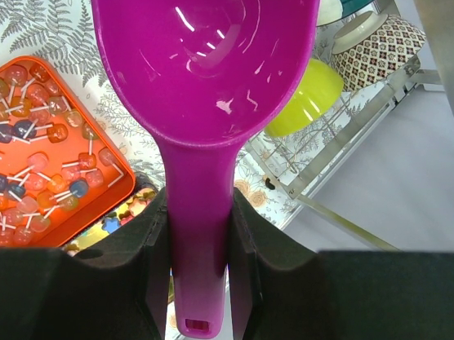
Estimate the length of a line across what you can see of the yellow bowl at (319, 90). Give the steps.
Real span ≈ 8.9 cm
Edges: (287, 134), (331, 68)
Apparent span = √((331 - 287)² + (134 - 68)²) = 79 px
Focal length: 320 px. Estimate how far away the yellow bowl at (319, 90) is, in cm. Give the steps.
Distance = focal length · real span / apparent span = 320 · 8.9 / 79 = 36.1 cm
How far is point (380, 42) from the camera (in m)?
0.369
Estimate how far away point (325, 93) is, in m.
0.344
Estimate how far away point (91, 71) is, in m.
0.378
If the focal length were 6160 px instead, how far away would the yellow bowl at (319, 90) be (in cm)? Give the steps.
Distance = focal length · real span / apparent span = 6160 · 8.9 / 79 = 694.0 cm
